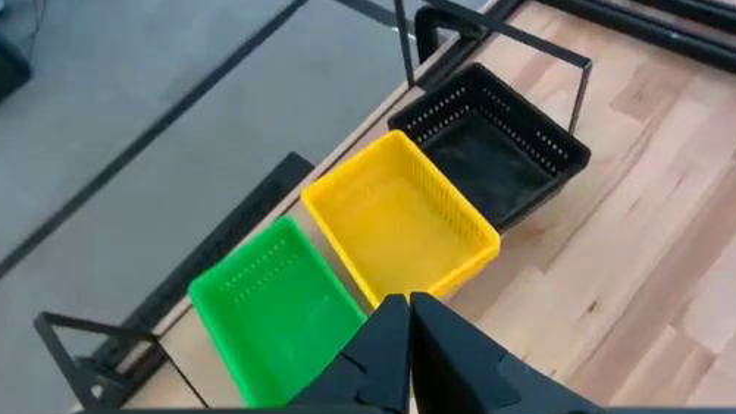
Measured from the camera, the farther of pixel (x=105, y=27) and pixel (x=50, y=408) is pixel (x=105, y=27).
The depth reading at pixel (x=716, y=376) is 40 cm.
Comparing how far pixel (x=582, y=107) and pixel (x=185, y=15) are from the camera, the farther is pixel (x=185, y=15).
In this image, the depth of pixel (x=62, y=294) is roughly 167 cm.
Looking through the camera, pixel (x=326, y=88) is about 187 cm away.
